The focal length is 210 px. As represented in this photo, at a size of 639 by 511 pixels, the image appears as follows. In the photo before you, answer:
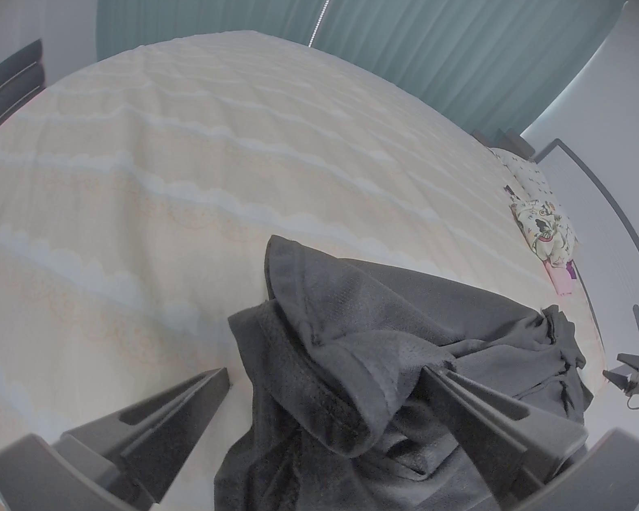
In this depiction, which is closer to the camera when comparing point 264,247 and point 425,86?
point 264,247

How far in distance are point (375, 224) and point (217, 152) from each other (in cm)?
14.2

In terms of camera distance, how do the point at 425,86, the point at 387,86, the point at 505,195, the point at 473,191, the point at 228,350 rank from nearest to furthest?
the point at 228,350 < the point at 473,191 < the point at 505,195 < the point at 387,86 < the point at 425,86

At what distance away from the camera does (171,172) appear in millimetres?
126

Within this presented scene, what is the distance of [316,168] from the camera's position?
0.601 ft

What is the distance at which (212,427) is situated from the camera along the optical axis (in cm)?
6.7

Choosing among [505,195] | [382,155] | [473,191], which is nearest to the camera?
[382,155]

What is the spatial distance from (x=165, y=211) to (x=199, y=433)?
12.0 centimetres

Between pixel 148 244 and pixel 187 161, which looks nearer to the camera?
pixel 148 244

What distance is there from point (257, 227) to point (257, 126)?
0.419ft

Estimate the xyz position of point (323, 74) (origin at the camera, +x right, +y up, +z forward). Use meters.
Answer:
(0.008, 0.442, 0.422)

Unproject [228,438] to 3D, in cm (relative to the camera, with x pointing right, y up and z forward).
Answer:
(-3.9, -7.8, 6.7)

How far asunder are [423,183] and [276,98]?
0.223m

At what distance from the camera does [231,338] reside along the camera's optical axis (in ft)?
0.300

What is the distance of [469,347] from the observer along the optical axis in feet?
0.422

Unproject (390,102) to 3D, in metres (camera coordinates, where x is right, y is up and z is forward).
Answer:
(0.194, 0.428, 0.499)

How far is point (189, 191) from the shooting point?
124 millimetres

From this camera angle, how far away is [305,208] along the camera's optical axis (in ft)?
0.502

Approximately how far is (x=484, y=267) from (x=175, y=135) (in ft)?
1.149

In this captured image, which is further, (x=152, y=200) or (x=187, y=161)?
(x=187, y=161)

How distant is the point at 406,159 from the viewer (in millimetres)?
283

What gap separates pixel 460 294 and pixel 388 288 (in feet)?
0.260

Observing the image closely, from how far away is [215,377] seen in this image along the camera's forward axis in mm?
73
